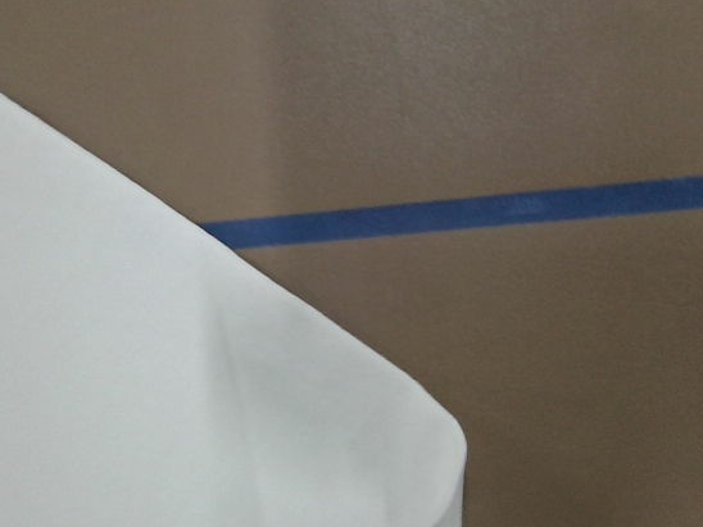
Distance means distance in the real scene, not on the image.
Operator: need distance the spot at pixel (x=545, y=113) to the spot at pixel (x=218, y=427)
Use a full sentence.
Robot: From the spot at pixel (x=545, y=113) to the spot at pixel (x=218, y=427) it is 0.146 m.
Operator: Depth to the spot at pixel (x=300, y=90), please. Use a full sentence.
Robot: The estimated depth of the spot at pixel (x=300, y=90) from the camera is 0.200 m.
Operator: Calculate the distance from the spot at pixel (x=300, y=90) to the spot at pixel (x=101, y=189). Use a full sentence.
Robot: distance from the spot at pixel (x=300, y=90) to the spot at pixel (x=101, y=189) is roughly 0.077 m
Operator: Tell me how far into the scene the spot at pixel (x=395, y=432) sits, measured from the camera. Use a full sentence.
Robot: Measured from the camera, the spot at pixel (x=395, y=432) is 0.184 m away.
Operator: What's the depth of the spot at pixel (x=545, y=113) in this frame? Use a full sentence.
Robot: The spot at pixel (x=545, y=113) is at a depth of 0.187 m.
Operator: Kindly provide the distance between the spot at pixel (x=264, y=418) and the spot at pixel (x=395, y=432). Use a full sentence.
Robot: The direct distance between the spot at pixel (x=264, y=418) and the spot at pixel (x=395, y=432) works out to 0.043 m.
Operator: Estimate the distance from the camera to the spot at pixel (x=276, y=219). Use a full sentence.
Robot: Seen from the camera, the spot at pixel (x=276, y=219) lies at a depth of 0.198 m.
